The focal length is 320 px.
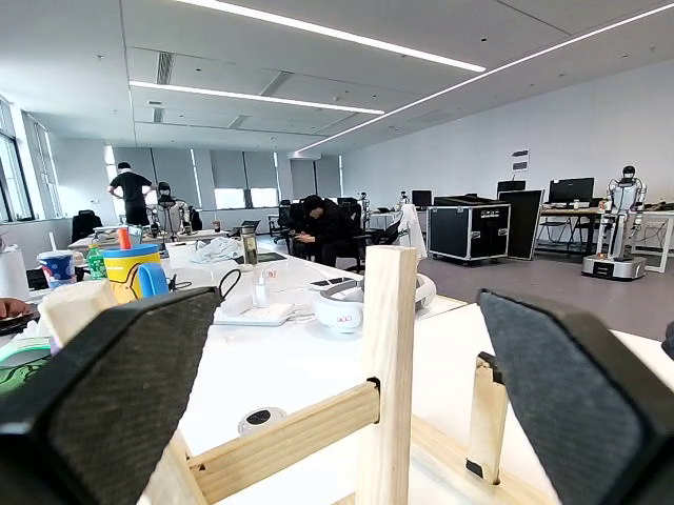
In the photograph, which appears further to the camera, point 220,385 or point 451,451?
point 220,385

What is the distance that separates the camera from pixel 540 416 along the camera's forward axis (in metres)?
0.066

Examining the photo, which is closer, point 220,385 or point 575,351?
point 575,351

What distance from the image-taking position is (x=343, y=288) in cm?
80.3

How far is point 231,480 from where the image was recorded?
160mm

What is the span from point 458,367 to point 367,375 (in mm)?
326

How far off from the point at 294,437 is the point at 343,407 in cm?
3.5

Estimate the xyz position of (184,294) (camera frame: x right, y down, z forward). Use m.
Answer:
(-0.039, 0.005, 0.079)

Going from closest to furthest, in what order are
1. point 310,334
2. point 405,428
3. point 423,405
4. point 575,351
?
point 575,351
point 405,428
point 423,405
point 310,334

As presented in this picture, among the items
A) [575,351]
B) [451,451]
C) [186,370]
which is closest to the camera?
[575,351]

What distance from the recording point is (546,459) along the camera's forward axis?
0.066m

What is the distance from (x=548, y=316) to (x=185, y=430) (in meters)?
0.439

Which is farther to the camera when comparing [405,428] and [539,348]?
[405,428]

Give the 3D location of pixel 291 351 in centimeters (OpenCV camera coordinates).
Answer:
(-9.7, 14.1, 58.6)

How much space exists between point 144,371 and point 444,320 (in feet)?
2.228

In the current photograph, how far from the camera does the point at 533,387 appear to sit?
6.8cm

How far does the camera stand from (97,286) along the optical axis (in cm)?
13.7

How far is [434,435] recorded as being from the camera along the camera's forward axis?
1.098 ft

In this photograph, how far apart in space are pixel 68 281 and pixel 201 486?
1.256 metres

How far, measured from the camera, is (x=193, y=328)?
0.081 metres

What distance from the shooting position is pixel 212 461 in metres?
0.155

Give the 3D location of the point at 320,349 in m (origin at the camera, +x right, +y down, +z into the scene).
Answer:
(-0.043, 0.138, 0.589)

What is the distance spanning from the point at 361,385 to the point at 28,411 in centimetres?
18.4
